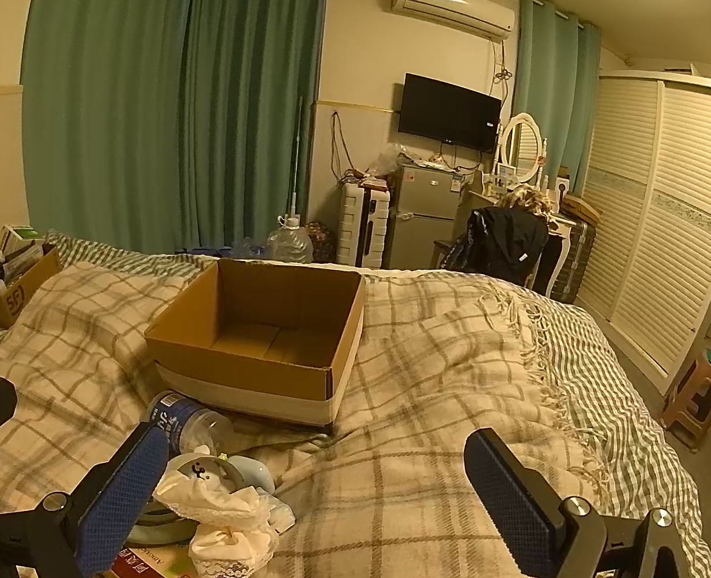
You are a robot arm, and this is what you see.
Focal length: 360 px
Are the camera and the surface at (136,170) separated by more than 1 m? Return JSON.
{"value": true}
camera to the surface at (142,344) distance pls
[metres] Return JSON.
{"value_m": 0.42}
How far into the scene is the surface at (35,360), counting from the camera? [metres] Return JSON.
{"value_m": 0.31}
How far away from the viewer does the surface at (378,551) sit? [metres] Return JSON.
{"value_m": 0.18}
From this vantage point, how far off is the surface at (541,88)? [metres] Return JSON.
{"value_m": 2.18}
